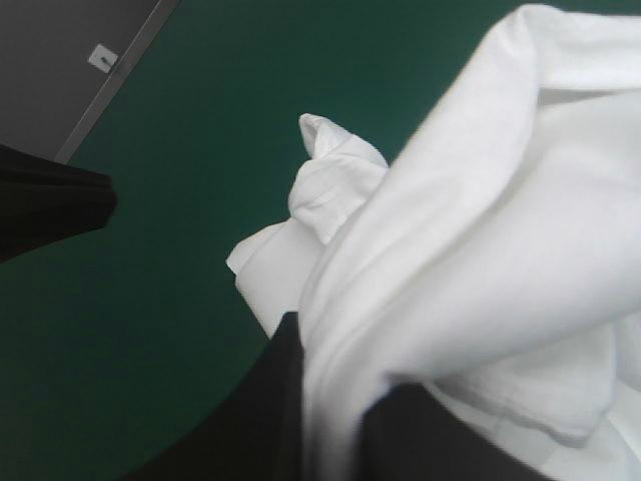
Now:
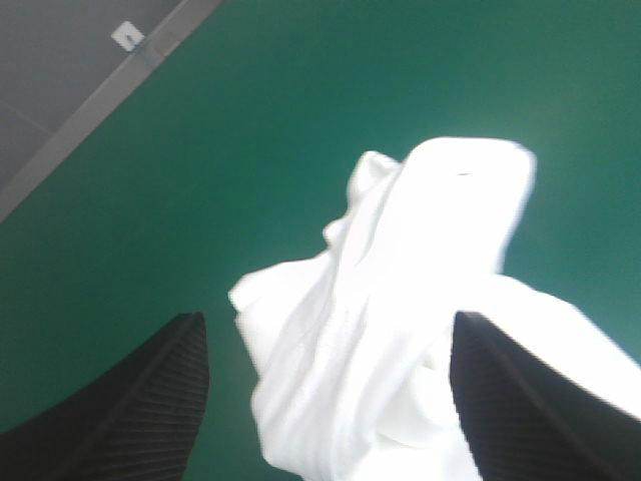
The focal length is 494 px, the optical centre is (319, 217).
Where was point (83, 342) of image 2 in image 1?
[105, 330]
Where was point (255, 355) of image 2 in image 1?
[256, 307]
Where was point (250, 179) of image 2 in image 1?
[230, 160]
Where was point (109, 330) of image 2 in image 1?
[127, 315]
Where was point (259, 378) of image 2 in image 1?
[262, 326]
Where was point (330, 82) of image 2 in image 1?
[287, 60]
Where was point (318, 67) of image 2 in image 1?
[275, 48]
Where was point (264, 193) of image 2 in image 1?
[244, 170]
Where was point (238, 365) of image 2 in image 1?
[243, 319]
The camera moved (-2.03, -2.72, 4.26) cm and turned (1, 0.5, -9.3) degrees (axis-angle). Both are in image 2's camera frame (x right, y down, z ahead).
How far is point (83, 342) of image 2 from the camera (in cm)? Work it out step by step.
Same point in image 1: (105, 330)
Lens distortion: small
Without the rotation = (105, 330) rotated by (-1, -0.5, 9.3) degrees = (83, 303)
Shift in y = 303 - 342 = -39 px
Pixels from centre = 303 - 217 = 86 px
Depth = (focal length · move down - pixels from centre · move ahead) / shift = (494 · (-2.72) - 86 · 4.26) / (-39) = (-1343.68 - 366.36) / (-39) = -1710.04 / (-39) = 43.8 cm
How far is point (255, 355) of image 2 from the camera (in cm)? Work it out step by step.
Same point in image 1: (256, 307)
Lens distortion: small
Without the rotation = (256, 307) rotated by (-1, -0.5, 9.3) degrees = (237, 304)
Shift in y = 304 - 355 = -51 px
Pixels from centre = 304 - 217 = 87 px
Depth = (focal length · move down - pixels from centre · move ahead) / shift = (494 · (-2.72) - 87 · 4.26) / (-51) = (-1343.68 - 370.62) / (-51) = -1714.3 / (-51) = 33.6 cm
